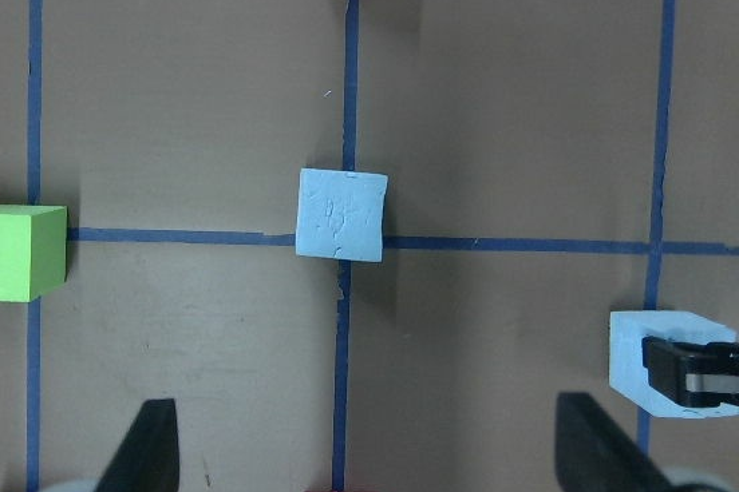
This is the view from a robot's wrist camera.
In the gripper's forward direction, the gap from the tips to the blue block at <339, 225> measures 26.1 centimeters.
